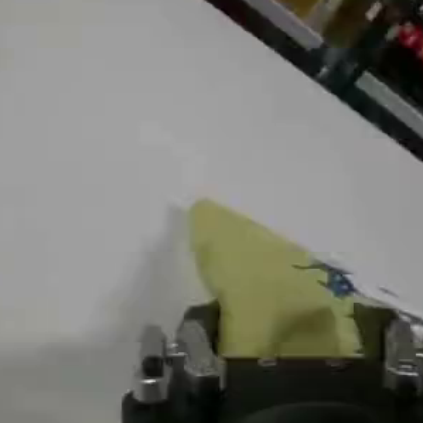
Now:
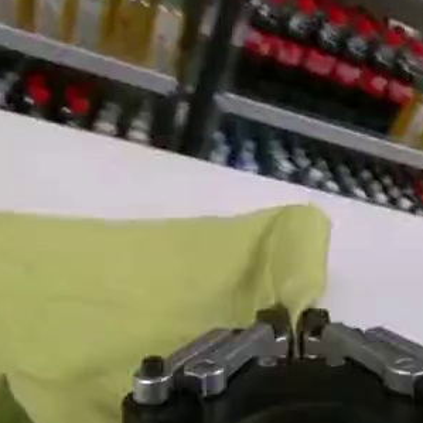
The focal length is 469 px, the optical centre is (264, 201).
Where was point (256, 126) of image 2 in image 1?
[362, 104]
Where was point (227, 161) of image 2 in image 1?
hidden
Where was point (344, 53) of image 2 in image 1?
out of view
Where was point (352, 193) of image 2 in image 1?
out of view
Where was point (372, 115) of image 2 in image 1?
out of view
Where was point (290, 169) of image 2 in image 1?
hidden
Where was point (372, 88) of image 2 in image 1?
out of view
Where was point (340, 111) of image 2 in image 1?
out of view
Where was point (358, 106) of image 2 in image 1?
out of view
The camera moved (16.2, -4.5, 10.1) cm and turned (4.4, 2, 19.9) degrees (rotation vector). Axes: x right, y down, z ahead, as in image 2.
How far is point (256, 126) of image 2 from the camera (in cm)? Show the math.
In image 1: (362, 104)
Lens distortion: small
Without the rotation = (362, 104) rotated by (-4.4, -2, -19.9) degrees = (312, 117)
Parallax in x = 312 - 256 = 56 px
Pixels from centre = 312 - 264 = 48 px
Depth = (focal length · move right - pixels from centre · move ahead) / parallax = (469 · 16.2 - 48 · 10.1) / 56 = (7597.8 - 484.8) / 56 = 7113 / 56 = 127.0 cm
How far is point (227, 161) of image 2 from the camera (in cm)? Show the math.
In image 1: hidden, so can't triangulate
Depth ≈ 115.1 cm
